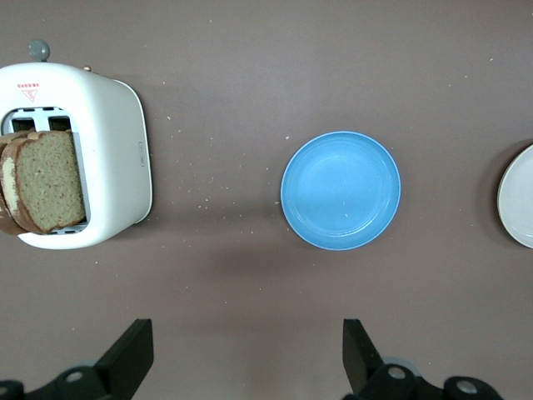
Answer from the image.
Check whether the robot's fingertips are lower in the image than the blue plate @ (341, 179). Yes.
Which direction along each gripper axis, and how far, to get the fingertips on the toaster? 0.243 metres to the left, 0.166 metres up and 0.212 metres forward from the fingertips.
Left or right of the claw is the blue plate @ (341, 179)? I'm going with right.
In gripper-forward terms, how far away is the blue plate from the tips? Around 0.387 metres forward.
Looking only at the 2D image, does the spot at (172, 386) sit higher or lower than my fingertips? The spot at (172, 386) is lower in the 2D image.
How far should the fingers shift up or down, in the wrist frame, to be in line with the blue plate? That's 0.069 metres up, gripper frame.
